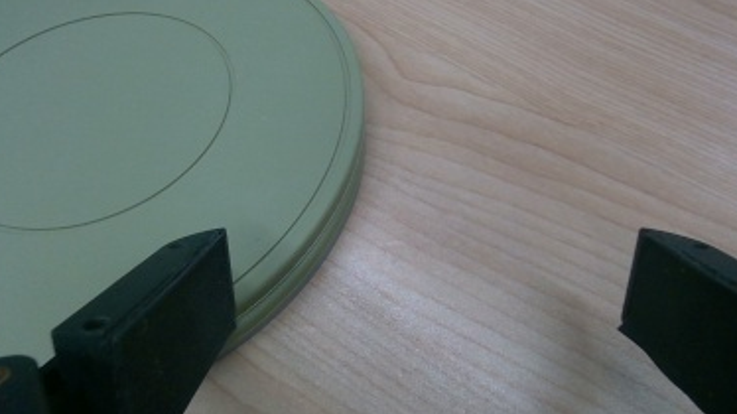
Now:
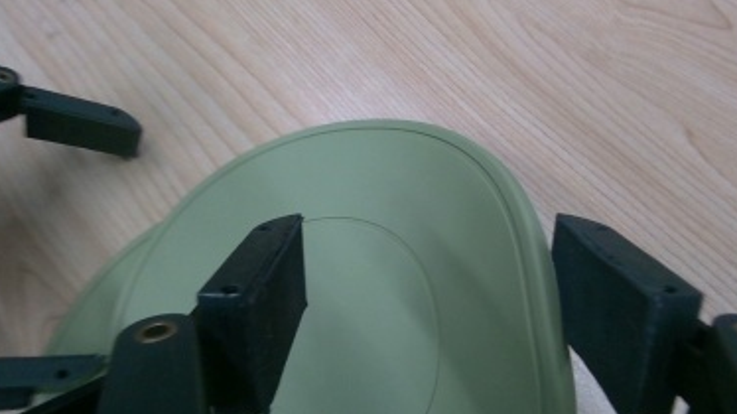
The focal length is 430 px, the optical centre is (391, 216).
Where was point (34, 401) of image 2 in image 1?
moved
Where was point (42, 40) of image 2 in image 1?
out of view
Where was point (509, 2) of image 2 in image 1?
out of view
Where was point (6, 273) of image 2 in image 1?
out of view
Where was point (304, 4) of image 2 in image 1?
out of view
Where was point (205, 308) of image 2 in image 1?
on the gripper
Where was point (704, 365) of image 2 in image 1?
on the gripper
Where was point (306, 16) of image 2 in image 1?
out of view
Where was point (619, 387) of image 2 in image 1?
on the gripper
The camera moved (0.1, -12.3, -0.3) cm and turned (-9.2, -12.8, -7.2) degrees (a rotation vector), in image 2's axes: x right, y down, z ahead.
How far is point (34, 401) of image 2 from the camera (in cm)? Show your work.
Same point in image 1: it moved, so can't triangulate
Estimated depth ≈ 12.7 cm
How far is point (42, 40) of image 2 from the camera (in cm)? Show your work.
Same point in image 1: out of view, so can't triangulate
Estimated depth ≈ 23.6 cm
